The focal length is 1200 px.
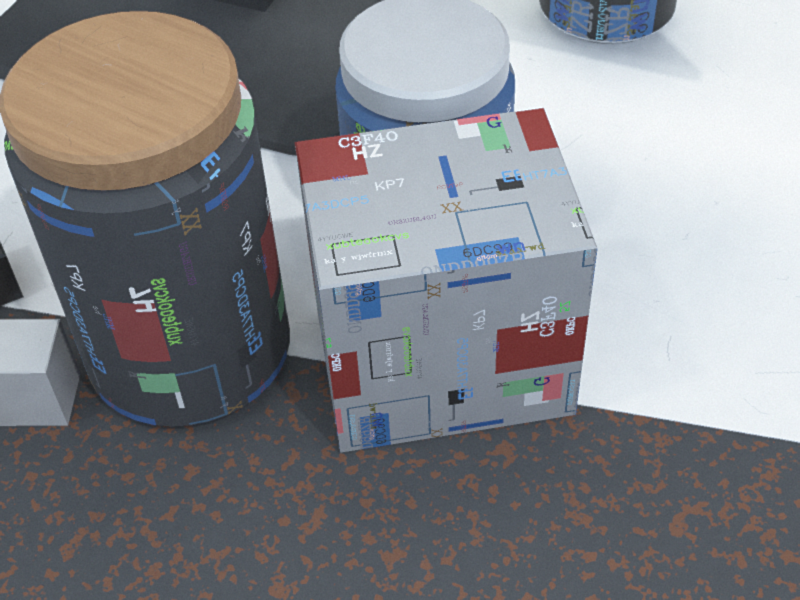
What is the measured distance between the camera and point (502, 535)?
0.451m

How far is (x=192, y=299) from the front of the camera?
0.428 m

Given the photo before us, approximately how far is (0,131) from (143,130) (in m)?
0.258

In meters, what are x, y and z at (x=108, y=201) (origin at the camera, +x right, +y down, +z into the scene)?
(-0.094, -0.032, 0.389)

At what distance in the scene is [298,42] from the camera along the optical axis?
2.078ft

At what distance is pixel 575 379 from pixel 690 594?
0.294 ft

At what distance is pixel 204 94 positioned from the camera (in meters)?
0.395

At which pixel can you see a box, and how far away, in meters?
[447,276], 0.408 meters

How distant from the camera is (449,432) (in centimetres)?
47.8

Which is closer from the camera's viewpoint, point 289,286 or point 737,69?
point 289,286

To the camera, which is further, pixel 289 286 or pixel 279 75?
pixel 279 75

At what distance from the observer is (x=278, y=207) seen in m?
0.568

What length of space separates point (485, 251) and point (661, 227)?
0.169 metres

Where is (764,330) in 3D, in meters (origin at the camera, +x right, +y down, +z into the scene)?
(0.154, 0.013, 0.509)

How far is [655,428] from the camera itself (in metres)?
0.480

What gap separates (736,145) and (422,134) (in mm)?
206

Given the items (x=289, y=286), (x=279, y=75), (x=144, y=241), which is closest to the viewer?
(x=144, y=241)

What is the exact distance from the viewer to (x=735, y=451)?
0.471 m
